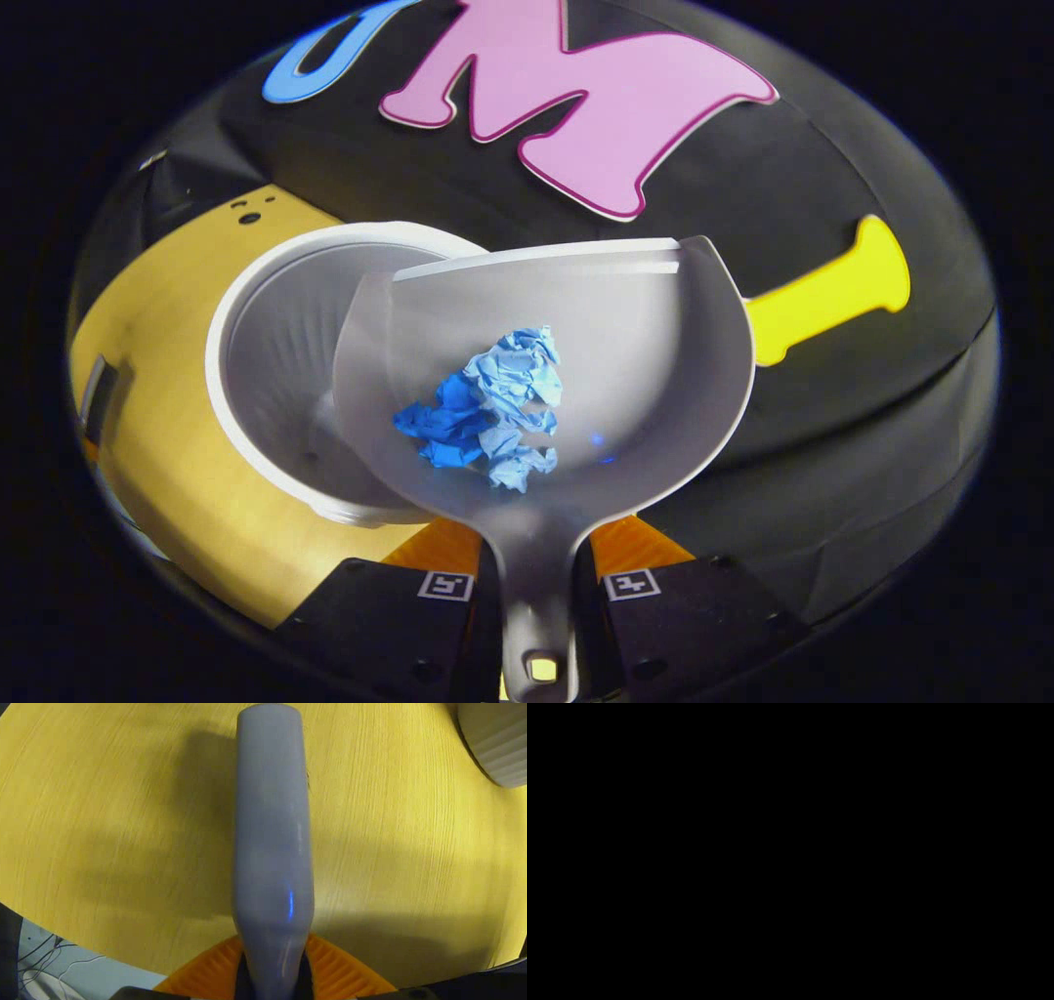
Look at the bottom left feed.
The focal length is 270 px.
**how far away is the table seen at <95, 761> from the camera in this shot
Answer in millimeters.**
187 mm.

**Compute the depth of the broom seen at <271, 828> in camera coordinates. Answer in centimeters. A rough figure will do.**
11 cm.

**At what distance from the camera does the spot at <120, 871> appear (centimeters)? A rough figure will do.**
19 cm.

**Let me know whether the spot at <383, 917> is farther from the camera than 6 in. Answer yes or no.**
Yes.

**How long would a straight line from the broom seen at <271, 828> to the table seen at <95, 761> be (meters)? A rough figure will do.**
0.19 m.

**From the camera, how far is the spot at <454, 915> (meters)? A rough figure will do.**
0.25 m.

